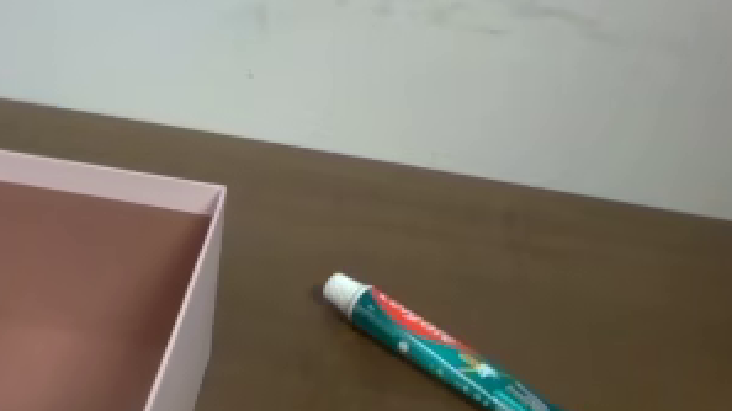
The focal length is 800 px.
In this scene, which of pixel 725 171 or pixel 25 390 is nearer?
pixel 25 390

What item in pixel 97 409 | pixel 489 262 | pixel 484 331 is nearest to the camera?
pixel 97 409

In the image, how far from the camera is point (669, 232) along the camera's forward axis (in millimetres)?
614

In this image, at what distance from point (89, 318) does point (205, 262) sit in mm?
102

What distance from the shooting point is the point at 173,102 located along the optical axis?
618 millimetres

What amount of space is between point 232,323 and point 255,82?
0.25 meters

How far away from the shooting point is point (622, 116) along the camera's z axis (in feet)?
2.02

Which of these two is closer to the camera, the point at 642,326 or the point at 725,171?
the point at 642,326

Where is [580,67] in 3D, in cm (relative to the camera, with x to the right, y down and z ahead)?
(15.3, -9.9, 60.0)

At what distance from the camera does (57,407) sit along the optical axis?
1.087ft

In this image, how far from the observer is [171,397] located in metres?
0.26

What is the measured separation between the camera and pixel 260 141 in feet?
2.07

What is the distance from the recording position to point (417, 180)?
615 millimetres

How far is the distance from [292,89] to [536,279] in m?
0.23

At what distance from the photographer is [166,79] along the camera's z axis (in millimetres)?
610

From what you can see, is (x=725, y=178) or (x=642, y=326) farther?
(x=725, y=178)

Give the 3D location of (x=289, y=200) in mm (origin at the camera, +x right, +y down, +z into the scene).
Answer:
(-53, -3, 548)

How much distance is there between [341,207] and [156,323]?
20.6 cm

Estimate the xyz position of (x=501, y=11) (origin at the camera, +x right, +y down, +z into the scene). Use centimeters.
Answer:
(9.4, -13.7, 58.2)

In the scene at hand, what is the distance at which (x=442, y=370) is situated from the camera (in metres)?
0.39

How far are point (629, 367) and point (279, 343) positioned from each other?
0.19 metres

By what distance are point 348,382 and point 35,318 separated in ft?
0.51

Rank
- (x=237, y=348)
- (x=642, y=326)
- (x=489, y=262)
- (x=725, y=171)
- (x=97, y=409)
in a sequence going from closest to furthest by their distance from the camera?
(x=97, y=409) → (x=237, y=348) → (x=642, y=326) → (x=489, y=262) → (x=725, y=171)
